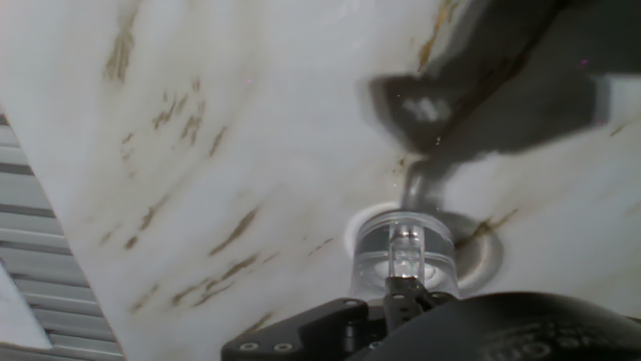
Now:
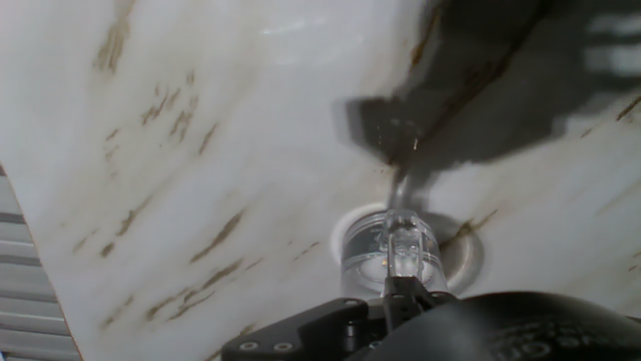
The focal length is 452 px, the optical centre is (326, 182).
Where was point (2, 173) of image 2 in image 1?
[30, 173]
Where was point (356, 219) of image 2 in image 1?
[369, 217]
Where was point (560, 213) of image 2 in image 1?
[585, 213]
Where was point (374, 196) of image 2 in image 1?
[386, 195]
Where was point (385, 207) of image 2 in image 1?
[398, 206]
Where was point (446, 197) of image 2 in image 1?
[461, 196]
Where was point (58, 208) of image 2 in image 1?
[83, 204]
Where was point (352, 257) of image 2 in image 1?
[362, 253]
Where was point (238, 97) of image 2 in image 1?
[245, 100]
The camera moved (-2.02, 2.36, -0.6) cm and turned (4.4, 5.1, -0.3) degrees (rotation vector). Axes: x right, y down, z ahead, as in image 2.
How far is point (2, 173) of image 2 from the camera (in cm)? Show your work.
Match in image 1: (30, 173)
Lens distortion: small
Without the rotation = (30, 173) rotated by (-4.4, -5.1, 0.3) degrees = (-32, 207)
Parallax in x = -32 - 2 = -34 px
Pixels from centre = -32 - 326 = -358 px
Depth = (focal length · move right - pixels from centre · move ahead) / parallax = (452 · (-2.02) - (-358) · (-0.6)) / (-34) = (-913.04 - 214.8) / (-34) = -1127.84 / (-34) = 33.2 cm
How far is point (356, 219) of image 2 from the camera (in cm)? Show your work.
Match in image 1: (369, 217)
Lens distortion: small
Without the rotation = (369, 217) rotated by (-4.4, -5.1, 0.3) degrees = (329, 252)
Parallax in y = 252 - 219 = 33 px
Pixels from centre = 252 - 182 = 70 px
Depth = (focal length · move down - pixels from centre · move ahead) / parallax = (452 · 2.36 - 70 · (-0.6)) / 33 = (1066.72 - (-42)) / 33 = 1108.72 / 33 = 33.6 cm
